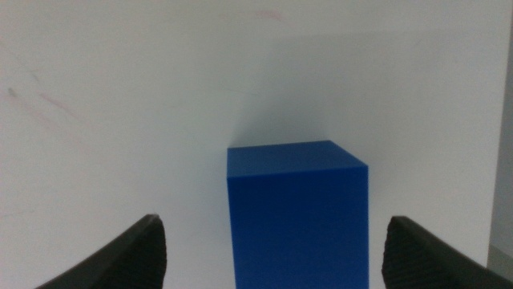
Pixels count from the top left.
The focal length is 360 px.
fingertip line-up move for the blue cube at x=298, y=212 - right: 0.3 inches; up: 0.1 inches
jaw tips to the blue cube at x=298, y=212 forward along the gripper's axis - 0.5 inches
